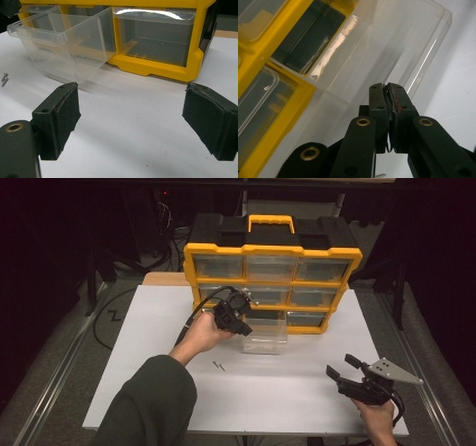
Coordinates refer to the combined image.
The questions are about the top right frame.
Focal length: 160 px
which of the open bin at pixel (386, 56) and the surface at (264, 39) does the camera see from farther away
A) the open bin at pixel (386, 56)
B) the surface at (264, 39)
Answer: A) the open bin at pixel (386, 56)
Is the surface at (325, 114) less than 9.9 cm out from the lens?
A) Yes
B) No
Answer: B) No
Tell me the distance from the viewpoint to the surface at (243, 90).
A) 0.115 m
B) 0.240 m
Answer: A) 0.115 m
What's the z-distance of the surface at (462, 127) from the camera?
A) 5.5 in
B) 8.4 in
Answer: B) 8.4 in
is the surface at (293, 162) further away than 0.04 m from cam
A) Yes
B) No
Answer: A) Yes
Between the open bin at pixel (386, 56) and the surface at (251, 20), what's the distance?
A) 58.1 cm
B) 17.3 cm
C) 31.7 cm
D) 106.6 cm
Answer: B) 17.3 cm
